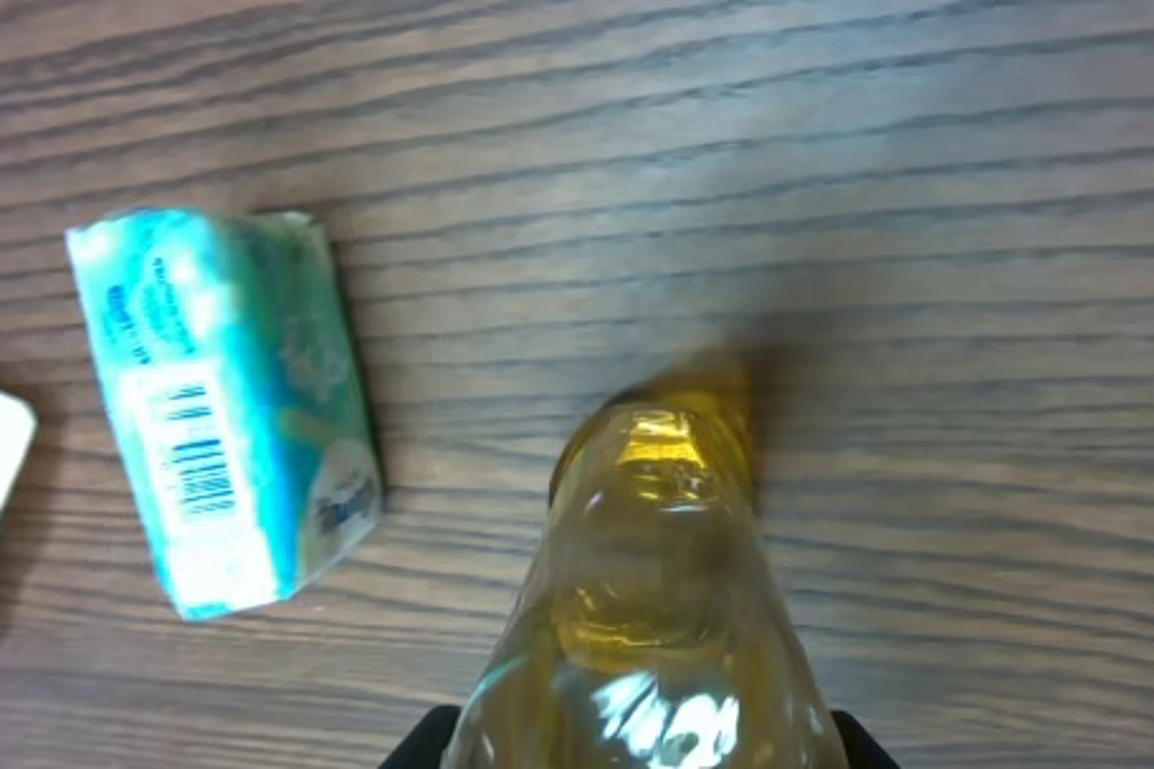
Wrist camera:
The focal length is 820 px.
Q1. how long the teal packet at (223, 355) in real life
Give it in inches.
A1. ~2.9 inches

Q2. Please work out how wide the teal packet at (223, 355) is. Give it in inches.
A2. ~1.9 inches

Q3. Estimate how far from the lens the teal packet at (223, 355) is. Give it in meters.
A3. ~0.148 meters

